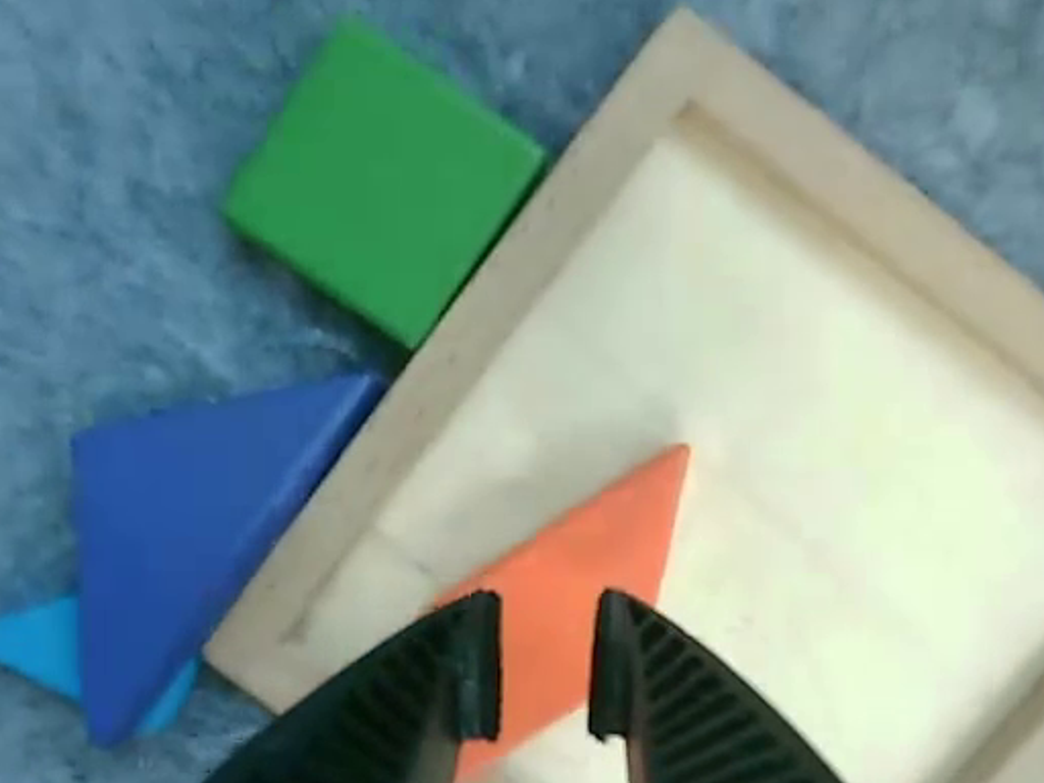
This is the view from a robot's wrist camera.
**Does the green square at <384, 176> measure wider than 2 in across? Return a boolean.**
false

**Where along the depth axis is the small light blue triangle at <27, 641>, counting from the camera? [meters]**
I'd estimate 0.142 m.

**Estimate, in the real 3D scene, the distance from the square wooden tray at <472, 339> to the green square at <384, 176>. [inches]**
That's roughly 1.0 in.

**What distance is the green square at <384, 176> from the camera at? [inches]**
Estimated at 5.2 in.

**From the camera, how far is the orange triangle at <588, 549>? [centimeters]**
It's roughly 14.2 cm from the lens.

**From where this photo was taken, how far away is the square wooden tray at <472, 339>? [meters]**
It's 0.136 m away.

